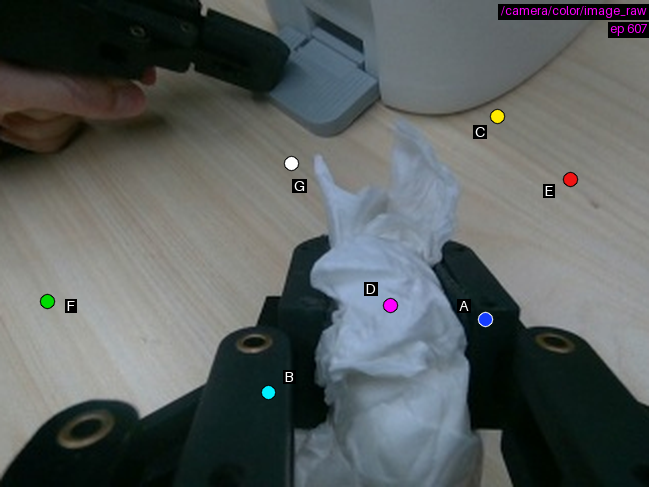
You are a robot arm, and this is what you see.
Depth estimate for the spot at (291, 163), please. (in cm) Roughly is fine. 22cm
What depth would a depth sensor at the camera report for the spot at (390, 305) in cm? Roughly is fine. 8cm
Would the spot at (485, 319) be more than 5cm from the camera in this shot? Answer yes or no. yes
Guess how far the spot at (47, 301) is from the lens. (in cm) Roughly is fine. 20cm
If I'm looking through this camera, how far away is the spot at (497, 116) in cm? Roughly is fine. 21cm
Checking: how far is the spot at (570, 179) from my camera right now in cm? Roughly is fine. 19cm
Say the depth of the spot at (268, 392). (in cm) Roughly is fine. 6cm
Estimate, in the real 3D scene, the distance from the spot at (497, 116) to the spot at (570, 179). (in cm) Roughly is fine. 5cm
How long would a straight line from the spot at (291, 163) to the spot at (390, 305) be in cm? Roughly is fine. 15cm
